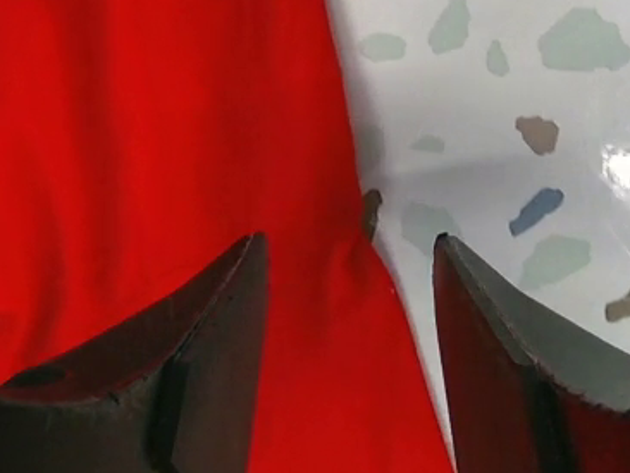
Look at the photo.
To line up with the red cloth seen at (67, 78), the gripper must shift left.
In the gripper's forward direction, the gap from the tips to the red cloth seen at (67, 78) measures 0.053 m.
